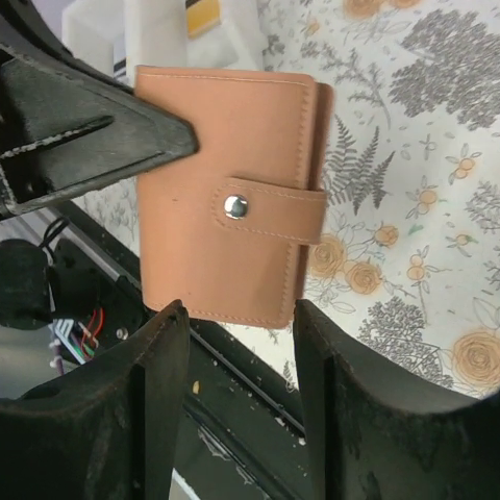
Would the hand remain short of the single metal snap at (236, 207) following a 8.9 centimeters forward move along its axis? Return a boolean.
false
